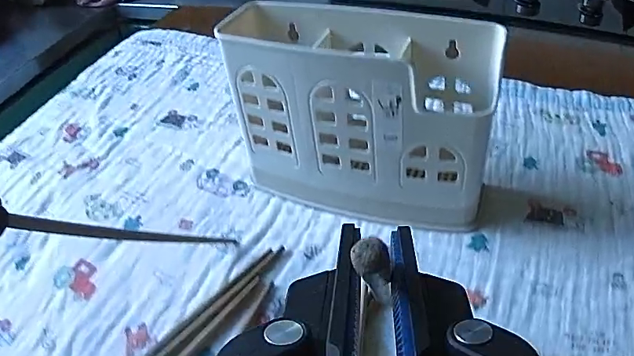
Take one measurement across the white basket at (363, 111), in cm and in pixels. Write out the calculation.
Physical span ≈ 15.4 cm
Edge pixels: (337, 211), (363, 9)
Apparent span = sqrt((363 - 337)^2 + (211 - 9)^2) = 204 px
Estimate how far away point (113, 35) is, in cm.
85.5
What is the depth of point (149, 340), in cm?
27.6
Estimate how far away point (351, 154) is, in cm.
33.6
